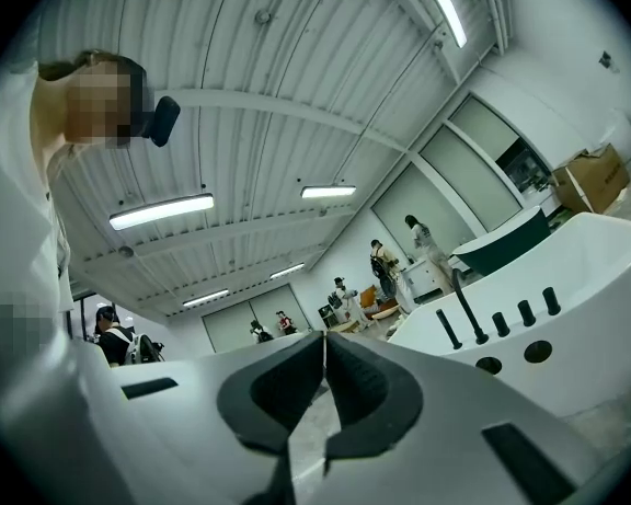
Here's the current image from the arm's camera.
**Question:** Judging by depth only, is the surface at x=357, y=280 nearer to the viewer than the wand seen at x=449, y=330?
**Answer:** No

